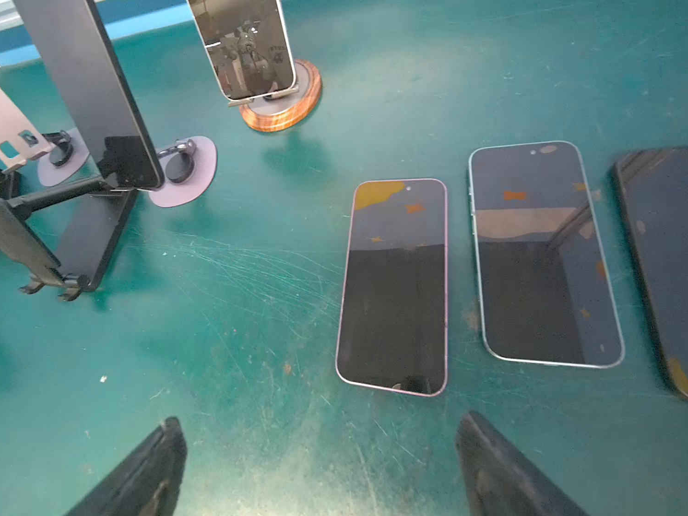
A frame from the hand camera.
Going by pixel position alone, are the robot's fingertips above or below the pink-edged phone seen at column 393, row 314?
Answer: below
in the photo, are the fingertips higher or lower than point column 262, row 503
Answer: higher
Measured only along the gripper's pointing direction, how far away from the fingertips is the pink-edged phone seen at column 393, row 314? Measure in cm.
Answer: 11.3 cm
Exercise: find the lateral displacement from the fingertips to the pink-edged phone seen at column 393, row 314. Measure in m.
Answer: right by 0.057 m
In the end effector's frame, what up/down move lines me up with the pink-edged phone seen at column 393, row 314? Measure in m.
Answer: down by 0.044 m
